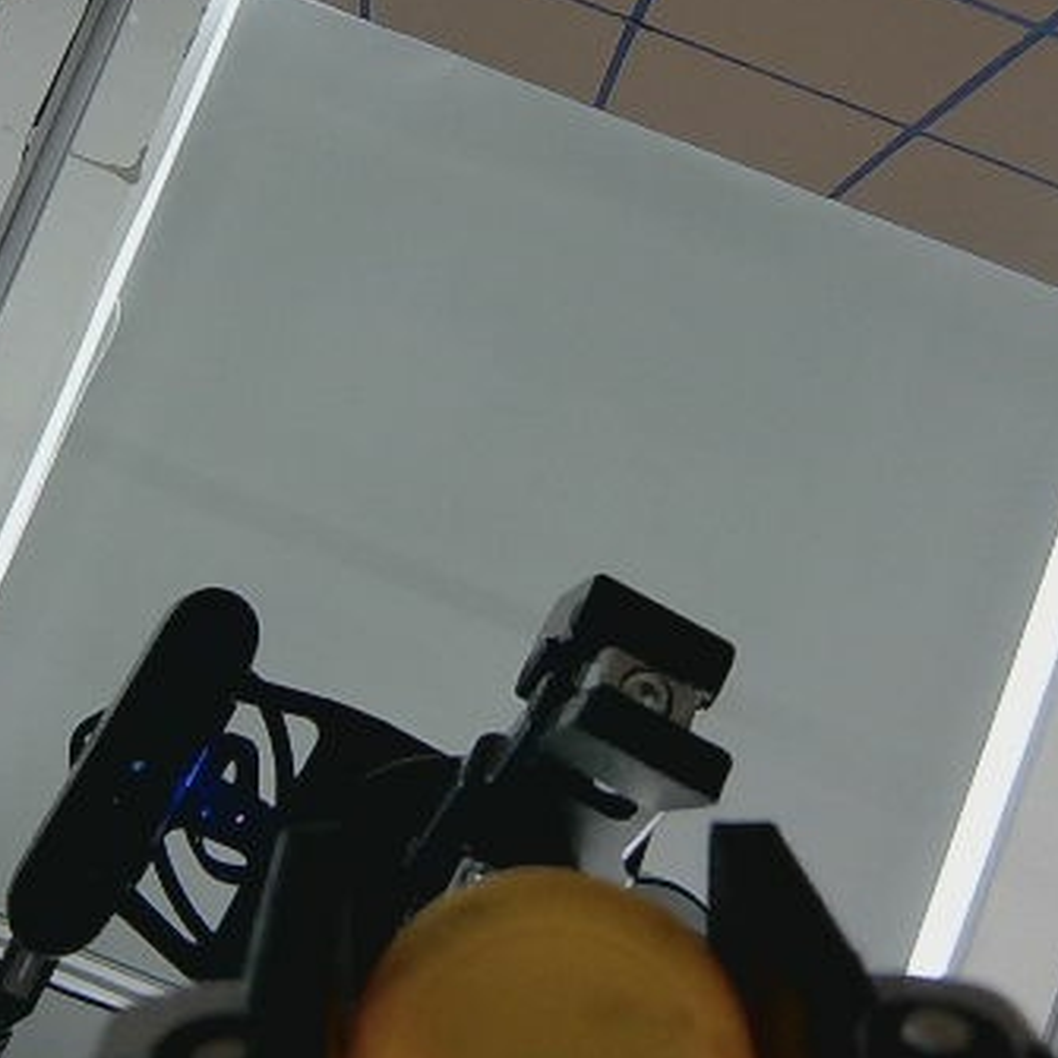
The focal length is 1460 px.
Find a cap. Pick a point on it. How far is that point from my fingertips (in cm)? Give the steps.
Where the fingertips would meet: pixel (534, 921), depth: about 16.0 cm
Cap: pixel (551, 1015), depth: about 13.2 cm
Forward = object depth - fingertip depth = 13.2 - 16.0 = -2.8 cm
Right of the fingertips: about 0.0 cm
Down from the fingertips: about -0.2 cm
Distance = sqrt(forward^2 + right^2 + down^2) = sqrt((-2.8)^2 + 0.0^2 + (-0.2)^2) = 2.8 cm
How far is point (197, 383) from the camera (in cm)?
250.6
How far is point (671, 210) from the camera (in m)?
2.477
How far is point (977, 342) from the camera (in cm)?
242.6
